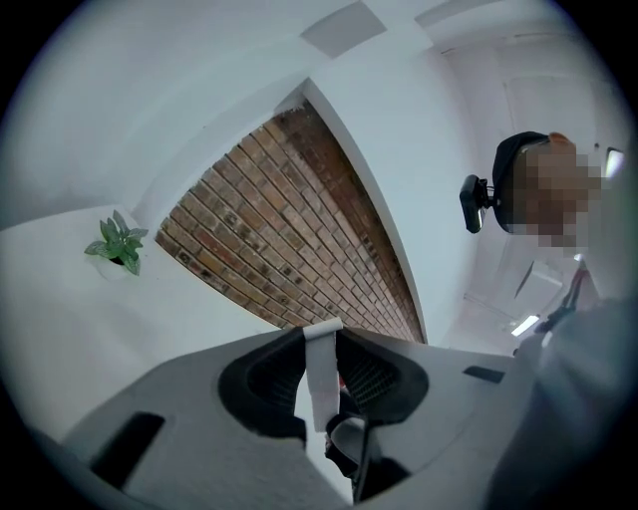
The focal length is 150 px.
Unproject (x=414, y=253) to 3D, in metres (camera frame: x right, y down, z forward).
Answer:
(0.575, -0.007, 0.824)

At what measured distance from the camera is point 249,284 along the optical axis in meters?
0.604

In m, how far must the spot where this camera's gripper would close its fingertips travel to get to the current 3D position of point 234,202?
0.544

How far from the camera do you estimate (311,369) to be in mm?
91

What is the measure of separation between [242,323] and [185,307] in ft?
0.518

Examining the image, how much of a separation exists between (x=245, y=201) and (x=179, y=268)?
31.7cm

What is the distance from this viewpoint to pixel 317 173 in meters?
0.582

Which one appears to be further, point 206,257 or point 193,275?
point 206,257

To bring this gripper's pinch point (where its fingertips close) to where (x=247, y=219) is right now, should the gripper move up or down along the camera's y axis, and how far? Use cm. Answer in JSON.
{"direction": "up", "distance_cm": 18.4}

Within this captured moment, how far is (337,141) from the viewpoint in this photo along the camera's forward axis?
566mm

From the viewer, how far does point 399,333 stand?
1513 mm

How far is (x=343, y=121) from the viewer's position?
0.408m

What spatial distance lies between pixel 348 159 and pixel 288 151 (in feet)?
0.903

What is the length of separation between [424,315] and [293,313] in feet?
4.632

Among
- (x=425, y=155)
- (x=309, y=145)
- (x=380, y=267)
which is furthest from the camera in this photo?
(x=380, y=267)

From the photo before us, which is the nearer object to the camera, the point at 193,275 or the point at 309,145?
the point at 193,275

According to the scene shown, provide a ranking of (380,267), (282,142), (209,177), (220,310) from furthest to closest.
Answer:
(380,267) > (282,142) > (209,177) > (220,310)

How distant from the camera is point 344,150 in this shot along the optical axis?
21.18 inches

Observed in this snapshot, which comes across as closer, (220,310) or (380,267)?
(220,310)

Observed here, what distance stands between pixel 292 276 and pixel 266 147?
54.2 centimetres

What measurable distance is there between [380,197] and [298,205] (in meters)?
0.352

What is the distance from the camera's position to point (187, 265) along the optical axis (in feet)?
1.539

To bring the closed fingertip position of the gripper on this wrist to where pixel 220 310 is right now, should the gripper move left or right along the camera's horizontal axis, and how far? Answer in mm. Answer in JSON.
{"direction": "left", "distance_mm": 252}

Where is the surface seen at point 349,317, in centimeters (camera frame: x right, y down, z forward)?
(20.5, 42.6, 96.6)

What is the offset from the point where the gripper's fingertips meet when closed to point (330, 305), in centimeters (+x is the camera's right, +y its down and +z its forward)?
(5.8, 24.3, 74.1)

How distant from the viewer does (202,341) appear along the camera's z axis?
214 millimetres

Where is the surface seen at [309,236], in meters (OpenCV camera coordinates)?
(-0.042, -0.080, 0.657)
